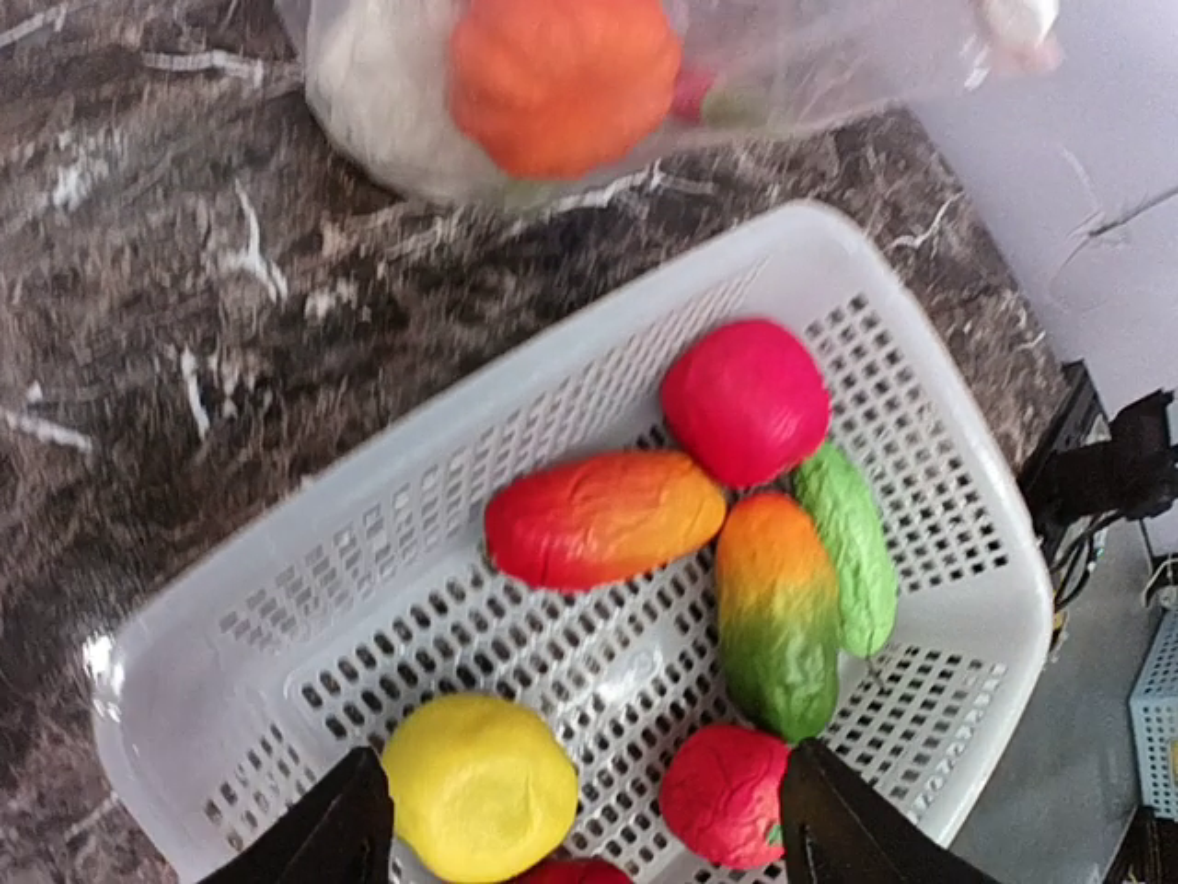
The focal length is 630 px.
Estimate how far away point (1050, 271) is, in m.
0.548
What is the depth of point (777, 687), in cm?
25.0
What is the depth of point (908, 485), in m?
0.297
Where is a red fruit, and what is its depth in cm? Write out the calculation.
Position in the image: (746, 400)
Endpoints: (702, 341), (795, 465)
Size in the image = √((795 − 702)² + (465 − 341)²) = 155 px
Actual size ≈ 6.8 cm
Distance from the camera = focal length × actual size / size in the image = 630 × 6.8 / 155 = 27.6 cm
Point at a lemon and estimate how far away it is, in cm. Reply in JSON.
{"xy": [481, 774], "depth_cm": 19.0}
